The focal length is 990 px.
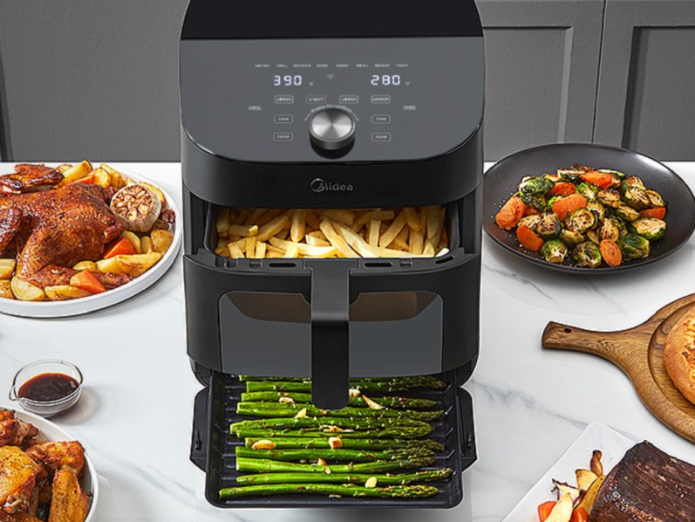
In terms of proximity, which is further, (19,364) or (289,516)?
(19,364)

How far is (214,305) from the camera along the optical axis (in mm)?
1230

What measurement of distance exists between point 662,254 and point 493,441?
577mm

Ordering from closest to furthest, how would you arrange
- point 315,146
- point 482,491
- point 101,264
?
point 315,146, point 482,491, point 101,264

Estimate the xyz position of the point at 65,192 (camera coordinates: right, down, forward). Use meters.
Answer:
(-0.54, -0.13, 1.89)

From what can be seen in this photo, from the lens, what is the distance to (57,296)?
1.75m

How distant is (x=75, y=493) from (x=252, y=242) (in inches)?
15.6

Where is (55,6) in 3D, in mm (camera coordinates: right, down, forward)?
(-980, -852, 3295)

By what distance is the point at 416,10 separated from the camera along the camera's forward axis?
1.34 m

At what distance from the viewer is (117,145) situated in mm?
3531

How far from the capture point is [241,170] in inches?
47.4

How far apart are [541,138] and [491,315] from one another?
1.85m

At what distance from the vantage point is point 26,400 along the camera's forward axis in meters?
1.51

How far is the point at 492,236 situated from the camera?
1912 mm

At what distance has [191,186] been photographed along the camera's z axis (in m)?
1.26

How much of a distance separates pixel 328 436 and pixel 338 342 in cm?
29

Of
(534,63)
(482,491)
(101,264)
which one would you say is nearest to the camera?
(482,491)

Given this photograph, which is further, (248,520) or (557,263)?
(557,263)

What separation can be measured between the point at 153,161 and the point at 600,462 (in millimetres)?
2443

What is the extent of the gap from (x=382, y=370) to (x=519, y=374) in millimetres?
453

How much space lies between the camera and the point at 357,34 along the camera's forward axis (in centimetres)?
128

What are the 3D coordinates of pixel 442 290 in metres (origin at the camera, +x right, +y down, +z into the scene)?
(0.12, 0.04, 1.22)

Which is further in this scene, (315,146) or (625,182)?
(625,182)
